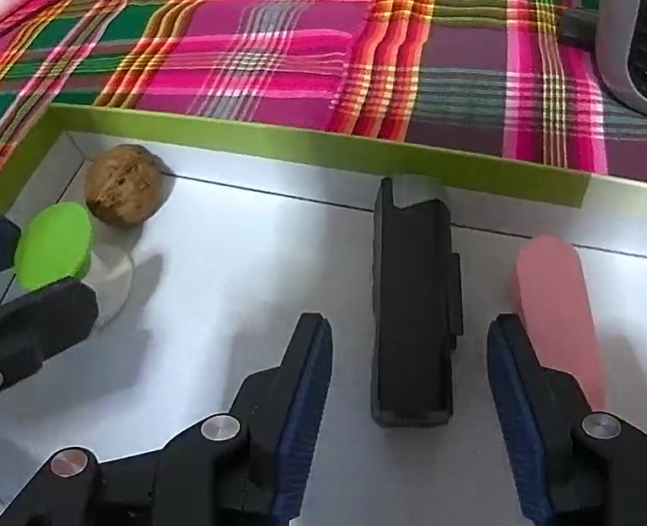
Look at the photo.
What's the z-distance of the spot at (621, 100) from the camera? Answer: Roughly 17.1 cm.
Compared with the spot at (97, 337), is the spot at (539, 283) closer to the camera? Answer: Yes.
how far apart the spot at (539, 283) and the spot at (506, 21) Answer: Roughly 15.1 cm.
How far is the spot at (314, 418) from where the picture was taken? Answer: Roughly 9.8 cm.
